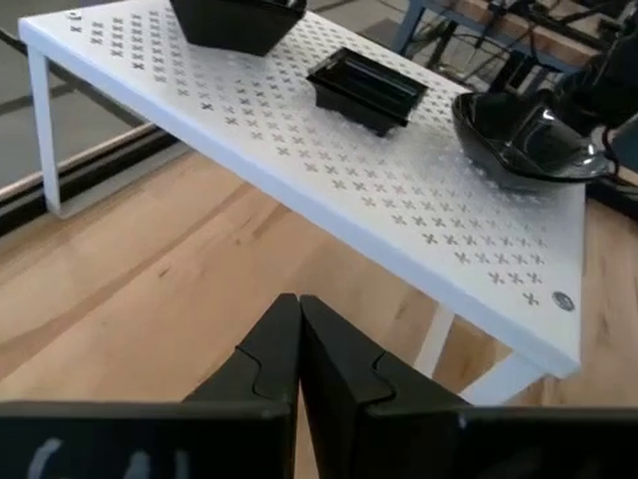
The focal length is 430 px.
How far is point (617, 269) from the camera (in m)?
0.51
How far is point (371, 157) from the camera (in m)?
0.23
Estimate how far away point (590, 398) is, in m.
0.36
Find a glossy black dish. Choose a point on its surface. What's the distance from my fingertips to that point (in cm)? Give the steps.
Where the fingertips would meet: pixel (304, 318), depth ≈ 11.0 cm
Glossy black dish: pixel (363, 91), depth ≈ 24.8 cm
Ahead = object depth - fingertip depth = 24.8 - 11.0 = 13.8 cm
Right of the fingertips ≈ 4.7 cm
Down from the fingertips ≈ -10.7 cm
Distance = √(ahead² + right² + down²) = √(13.8² + 4.7² + (-10.7)²) = 18.1 cm
